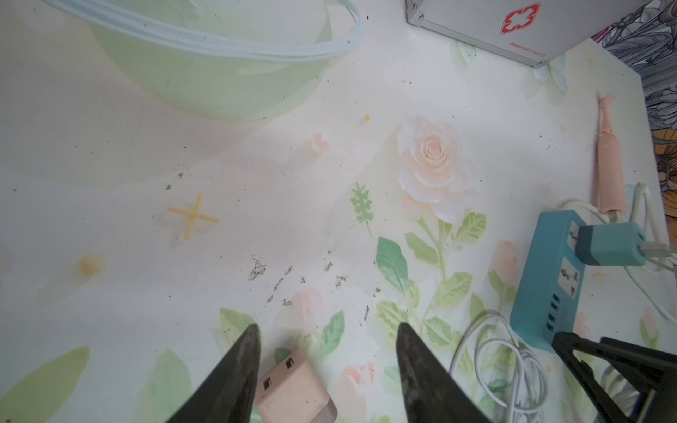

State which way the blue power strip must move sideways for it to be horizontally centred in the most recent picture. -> Left.
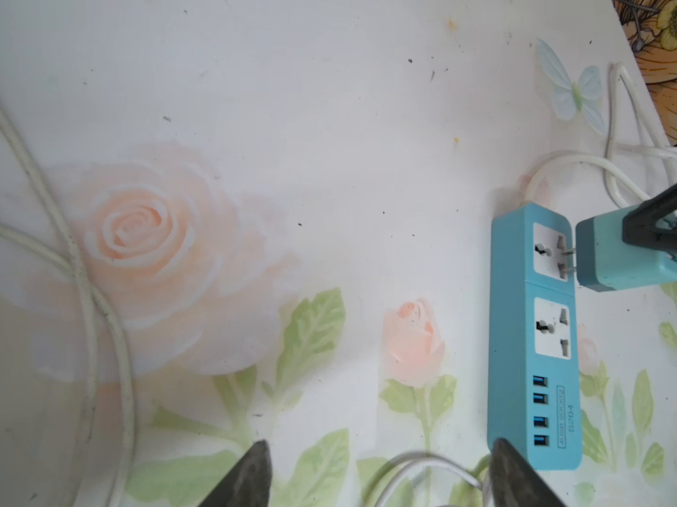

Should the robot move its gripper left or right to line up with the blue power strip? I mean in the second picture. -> Right.
